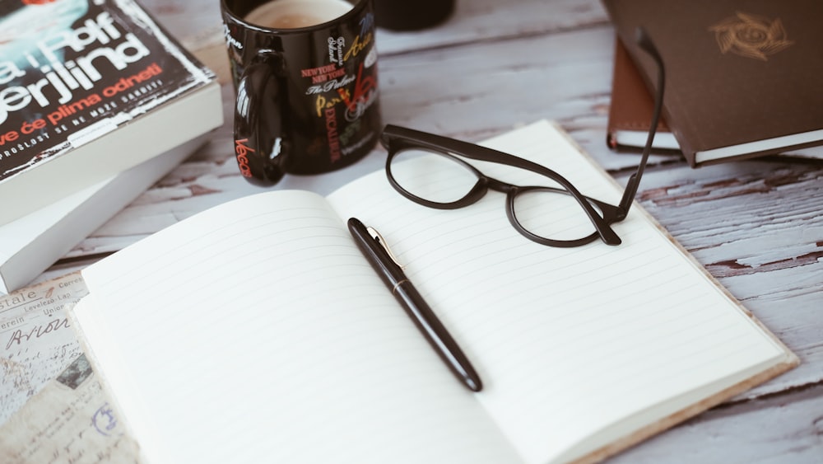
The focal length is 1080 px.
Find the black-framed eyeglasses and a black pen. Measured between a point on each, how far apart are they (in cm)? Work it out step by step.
Black-framed eyeglasses: pixel (524, 204), depth ≈ 60.5 cm
Black pen: pixel (413, 302), depth ≈ 54.9 cm
Gap across the image ≈ 8.0 cm
Depth gap = 60.5 - 54.9 = 5.6 cm
Distance = √(gap across the image² + depth gap²) = √(8.0² + 5.6²) = 9.8 cm
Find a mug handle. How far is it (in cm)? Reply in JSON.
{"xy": [260, 120], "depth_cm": 60.0}
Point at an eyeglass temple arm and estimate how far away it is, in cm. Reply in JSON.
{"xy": [656, 118], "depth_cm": 56.9}
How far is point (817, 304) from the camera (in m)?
0.580
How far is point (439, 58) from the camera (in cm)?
74.2
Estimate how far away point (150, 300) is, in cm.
55.1
